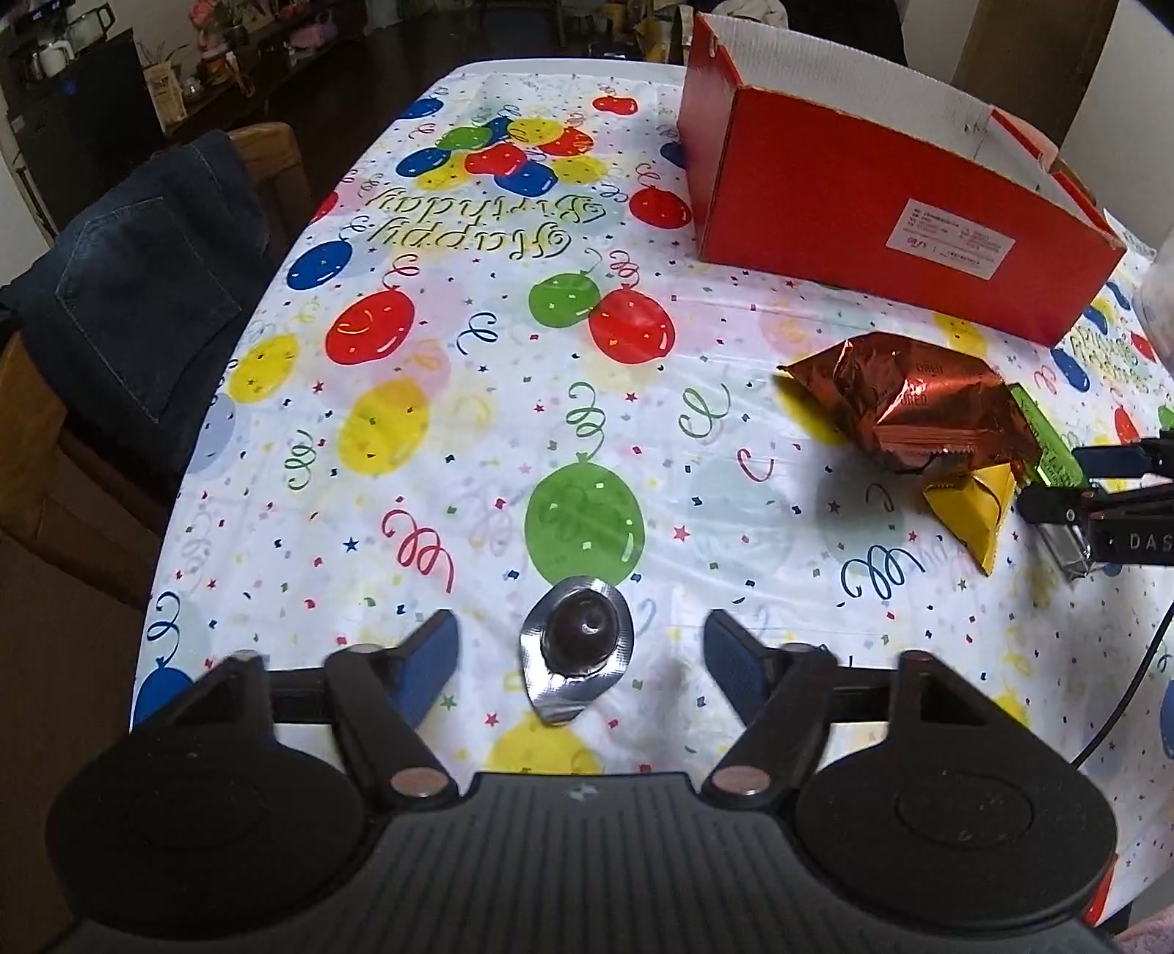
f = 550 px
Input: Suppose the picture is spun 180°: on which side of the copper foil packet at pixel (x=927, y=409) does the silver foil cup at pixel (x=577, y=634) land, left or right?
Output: right
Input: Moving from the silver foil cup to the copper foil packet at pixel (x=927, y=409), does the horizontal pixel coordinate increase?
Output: yes
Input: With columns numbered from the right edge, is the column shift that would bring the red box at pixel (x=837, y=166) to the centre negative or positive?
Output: positive
